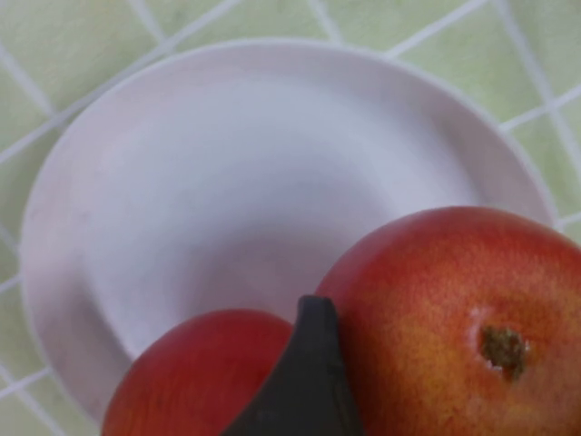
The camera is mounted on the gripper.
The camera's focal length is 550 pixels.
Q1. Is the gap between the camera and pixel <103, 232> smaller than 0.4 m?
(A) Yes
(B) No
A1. A

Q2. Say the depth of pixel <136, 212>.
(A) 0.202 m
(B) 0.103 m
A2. A

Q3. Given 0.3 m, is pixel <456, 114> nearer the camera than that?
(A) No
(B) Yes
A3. B

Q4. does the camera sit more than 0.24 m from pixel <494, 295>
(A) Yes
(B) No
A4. B

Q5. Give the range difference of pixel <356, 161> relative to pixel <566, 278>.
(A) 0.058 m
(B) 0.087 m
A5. B

